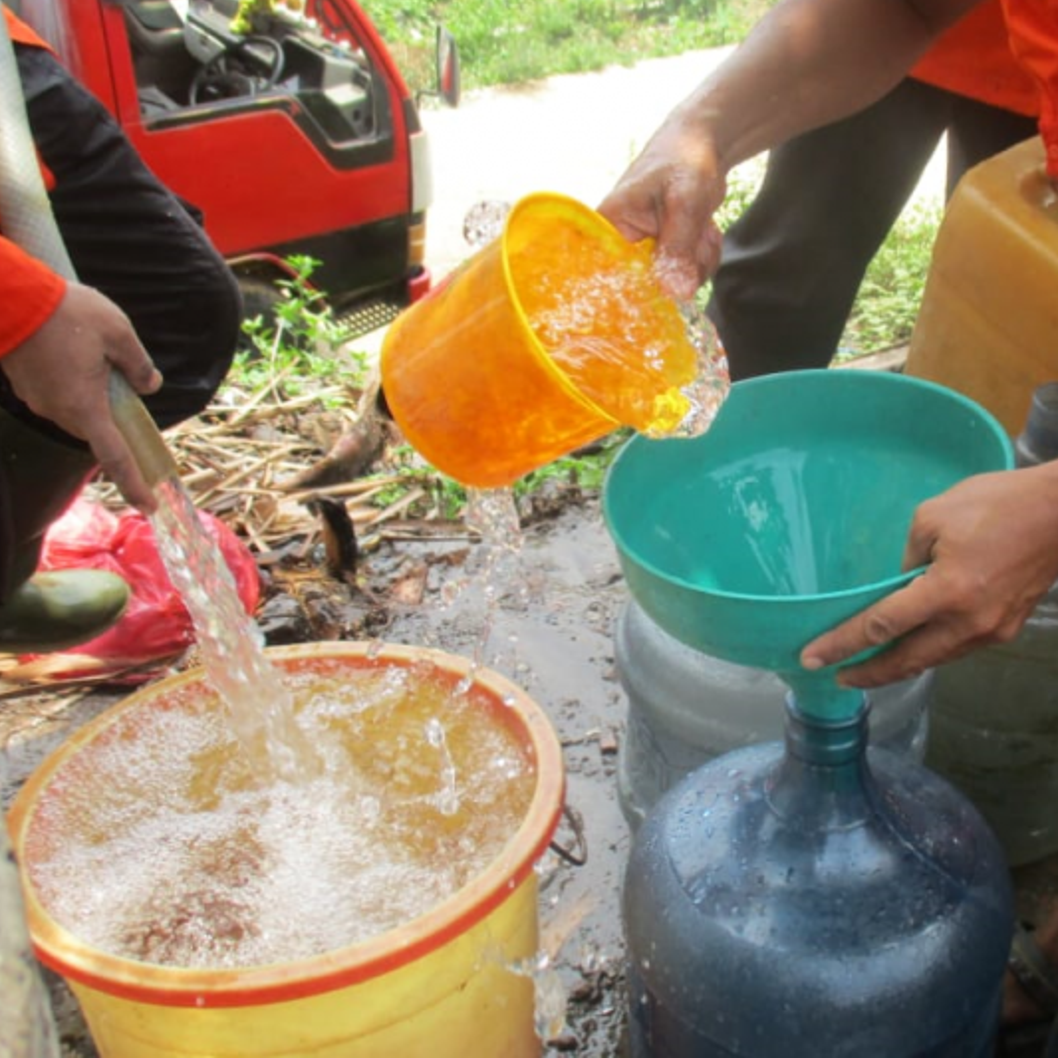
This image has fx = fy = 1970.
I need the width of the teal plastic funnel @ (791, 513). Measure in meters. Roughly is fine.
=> 0.3
